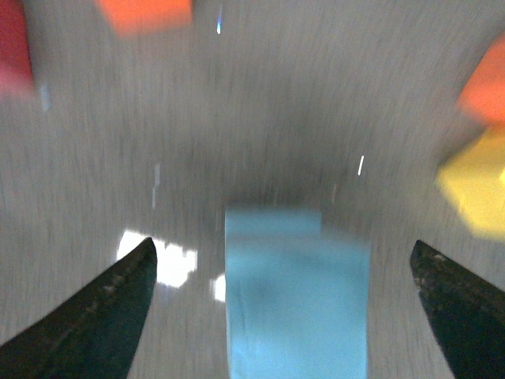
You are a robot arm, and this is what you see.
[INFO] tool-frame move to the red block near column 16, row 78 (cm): left 17.4 / up 2.8 / forward 15.0
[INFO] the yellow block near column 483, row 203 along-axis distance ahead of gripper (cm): 11.4
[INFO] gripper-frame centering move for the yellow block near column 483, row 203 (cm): right 15.8 / down 5.3
